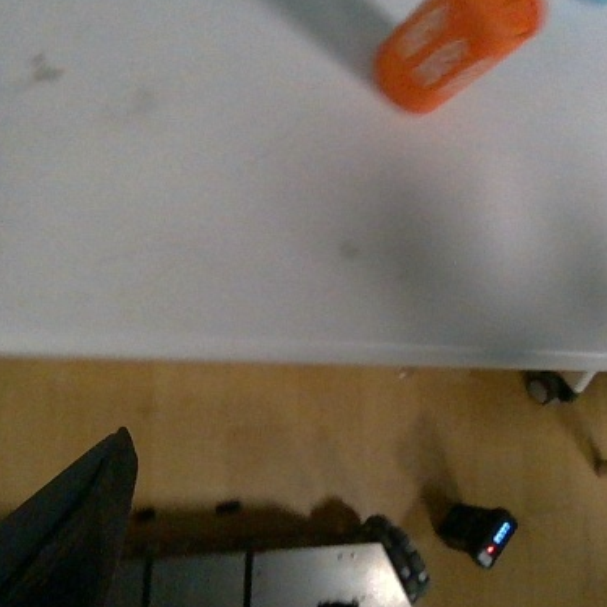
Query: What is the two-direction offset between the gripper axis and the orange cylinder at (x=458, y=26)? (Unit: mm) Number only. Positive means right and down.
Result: (+48, -34)
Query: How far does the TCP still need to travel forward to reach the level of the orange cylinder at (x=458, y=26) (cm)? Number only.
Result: 22.1
